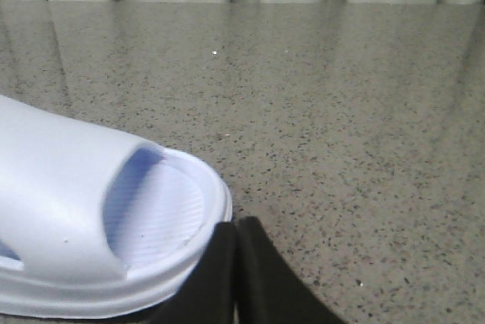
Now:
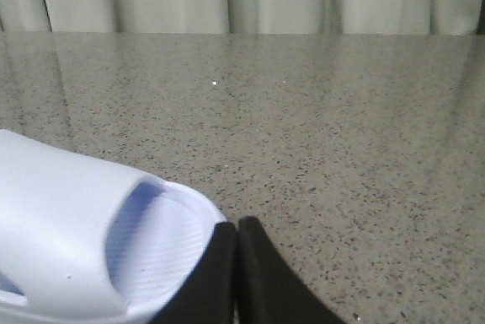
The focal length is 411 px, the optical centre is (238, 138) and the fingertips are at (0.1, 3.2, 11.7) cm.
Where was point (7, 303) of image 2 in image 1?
[4, 268]
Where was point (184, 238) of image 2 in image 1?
[184, 205]
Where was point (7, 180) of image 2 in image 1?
[1, 144]
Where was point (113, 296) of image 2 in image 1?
[111, 261]
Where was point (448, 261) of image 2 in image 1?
[453, 229]
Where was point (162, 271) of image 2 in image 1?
[162, 236]
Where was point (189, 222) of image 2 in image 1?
[189, 189]
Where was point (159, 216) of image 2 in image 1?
[158, 183]
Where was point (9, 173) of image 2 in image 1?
[3, 137]
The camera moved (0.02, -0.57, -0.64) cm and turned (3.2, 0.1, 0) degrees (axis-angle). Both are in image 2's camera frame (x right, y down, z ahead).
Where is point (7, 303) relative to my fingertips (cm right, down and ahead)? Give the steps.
Match in image 1: (4, 268)
Lens distortion: small, but the point shifts too little to triangulate reliably
Estimated depth ≈ 15.5 cm
Right of the camera ≈ -8.6 cm
Down from the camera ≈ 6.1 cm
Offset = (right, down, depth) - fingertips = (-8.6, 6.1, 15.5) - (0.1, 3.2, 11.7) = (-8.7, 2.9, 3.8) cm
Between the fingers? no
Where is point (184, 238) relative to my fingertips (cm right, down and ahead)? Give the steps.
Match in image 1: (184, 205)
Lens distortion: small
Corrected for the turn = (184, 205) rotated by (-3.2, -0.1, 0) degrees = (183, 229)
Disparity in y = 229 - 238 = -9 px, too small to triangulate
Estimated depth ≈ 19.4 cm
Right of the camera = (x - centre x) × depth / focal length = (184 - 238) × 19.4 / 411 = -2.5 cm
Down from the camera = (y - centre y) × depth / focal length = (238 - 138) × 19.4 / 411 = 4.7 cm
Offset = (right, down, depth) - fingertips = (-2.5, 4.7, 19.4) - (0.1, 3.2, 11.7) = (-2.6, 1.5, 7.7) cm
Between the fingers? no
